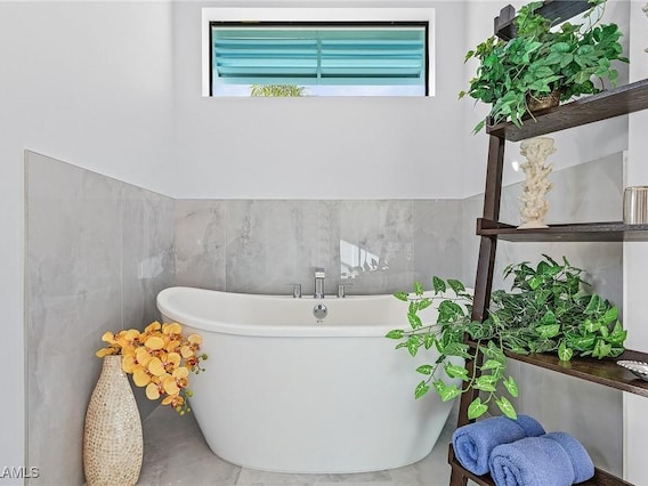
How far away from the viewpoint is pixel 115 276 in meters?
1.88

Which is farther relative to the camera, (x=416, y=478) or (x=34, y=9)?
(x=416, y=478)

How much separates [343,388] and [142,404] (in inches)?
43.9

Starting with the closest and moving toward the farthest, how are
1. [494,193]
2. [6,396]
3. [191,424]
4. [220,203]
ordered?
[6,396]
[494,193]
[191,424]
[220,203]

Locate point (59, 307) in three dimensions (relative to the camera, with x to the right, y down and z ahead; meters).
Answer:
(-0.85, 0.21, 1.47)

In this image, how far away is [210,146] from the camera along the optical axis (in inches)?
108

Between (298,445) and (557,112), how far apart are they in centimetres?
137

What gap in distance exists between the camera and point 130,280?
2045mm

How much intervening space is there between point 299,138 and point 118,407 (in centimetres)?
176

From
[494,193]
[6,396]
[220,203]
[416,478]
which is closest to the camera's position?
[6,396]

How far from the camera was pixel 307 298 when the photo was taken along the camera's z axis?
8.38 ft

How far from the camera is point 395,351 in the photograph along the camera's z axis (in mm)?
1607

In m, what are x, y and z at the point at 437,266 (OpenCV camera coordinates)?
(0.68, 0.14, 2.74)

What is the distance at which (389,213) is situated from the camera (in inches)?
108

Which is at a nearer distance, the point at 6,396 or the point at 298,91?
the point at 6,396

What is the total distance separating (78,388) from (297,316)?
117 cm

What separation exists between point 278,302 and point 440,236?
1046 millimetres

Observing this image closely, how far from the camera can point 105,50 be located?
186cm

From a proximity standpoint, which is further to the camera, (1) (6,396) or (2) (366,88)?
(2) (366,88)

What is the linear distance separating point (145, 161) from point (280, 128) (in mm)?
823

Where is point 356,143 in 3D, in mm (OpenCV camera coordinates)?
(195, -599, 2744)

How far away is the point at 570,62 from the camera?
1.15 metres

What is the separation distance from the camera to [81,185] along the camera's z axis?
5.31 feet
